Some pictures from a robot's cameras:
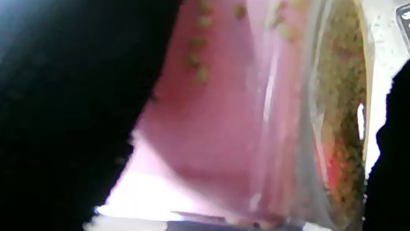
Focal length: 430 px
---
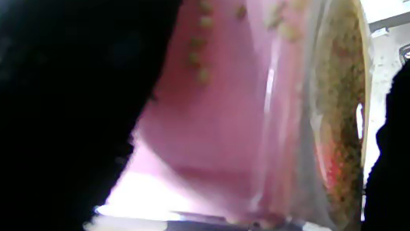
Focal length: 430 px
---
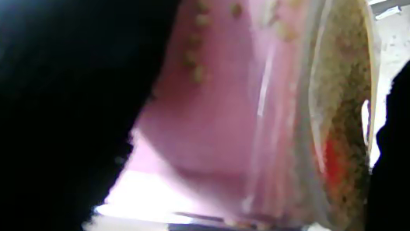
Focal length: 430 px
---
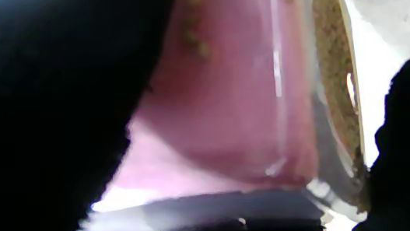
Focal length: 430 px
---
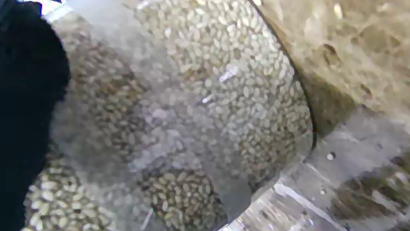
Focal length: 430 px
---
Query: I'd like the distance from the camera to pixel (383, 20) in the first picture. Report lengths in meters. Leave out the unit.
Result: 0.58
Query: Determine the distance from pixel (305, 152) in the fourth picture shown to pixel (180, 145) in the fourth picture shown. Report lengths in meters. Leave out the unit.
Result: 0.02
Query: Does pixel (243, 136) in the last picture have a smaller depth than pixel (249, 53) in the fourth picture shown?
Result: no
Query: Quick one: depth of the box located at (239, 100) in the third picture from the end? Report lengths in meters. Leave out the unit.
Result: 0.07
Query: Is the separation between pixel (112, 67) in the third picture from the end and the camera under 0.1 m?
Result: yes
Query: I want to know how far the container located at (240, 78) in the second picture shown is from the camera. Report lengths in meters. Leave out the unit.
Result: 0.08
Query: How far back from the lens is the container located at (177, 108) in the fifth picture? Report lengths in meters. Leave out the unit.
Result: 0.10
